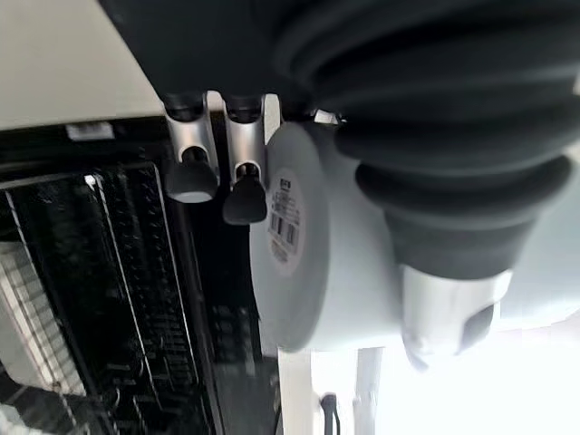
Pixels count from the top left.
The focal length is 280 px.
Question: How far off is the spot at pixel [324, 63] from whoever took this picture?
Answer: About 5.7 cm

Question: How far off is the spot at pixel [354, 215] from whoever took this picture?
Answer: About 7.1 cm

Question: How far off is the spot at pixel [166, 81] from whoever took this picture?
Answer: About 8.0 cm

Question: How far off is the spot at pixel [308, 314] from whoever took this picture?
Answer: About 8.3 cm

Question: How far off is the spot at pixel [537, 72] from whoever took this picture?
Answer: About 3.8 cm

